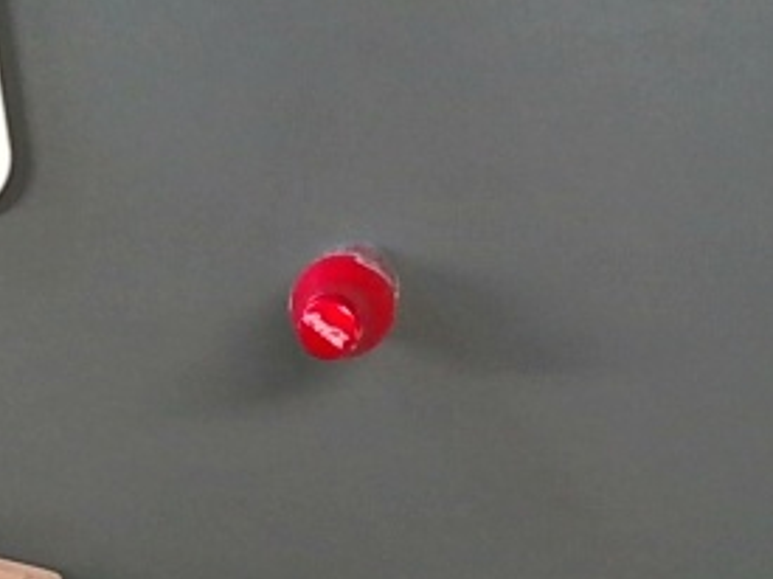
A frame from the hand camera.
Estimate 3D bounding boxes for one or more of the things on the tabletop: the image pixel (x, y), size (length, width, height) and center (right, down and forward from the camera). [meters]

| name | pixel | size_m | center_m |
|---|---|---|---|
| red bottle | [344, 304] | [0.049, 0.040, 0.169] | [-0.020, 0.001, 0.564] |

